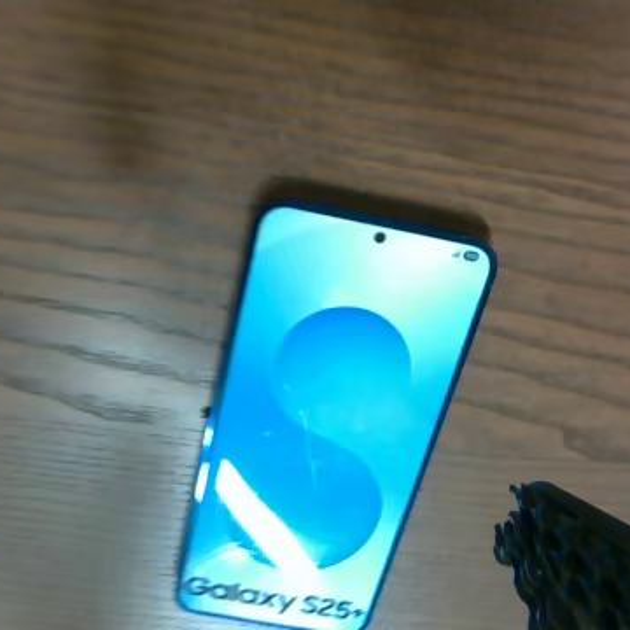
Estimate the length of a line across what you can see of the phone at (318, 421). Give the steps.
True span ≈ 7.4 cm
Edge pixels: (215, 395), (429, 449)
Apparent span = √((429 - 215)² + (449 - 395)²) = 221 px
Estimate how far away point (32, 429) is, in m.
0.197
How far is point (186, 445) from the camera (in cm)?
19.9
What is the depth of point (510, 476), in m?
0.205
